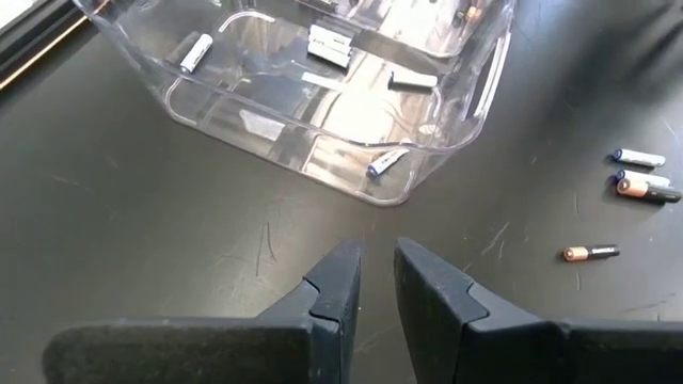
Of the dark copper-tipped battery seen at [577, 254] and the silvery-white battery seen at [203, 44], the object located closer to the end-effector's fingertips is the dark copper-tipped battery.
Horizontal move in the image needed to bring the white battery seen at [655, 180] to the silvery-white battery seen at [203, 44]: left.
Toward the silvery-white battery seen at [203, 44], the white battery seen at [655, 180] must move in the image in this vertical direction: up.
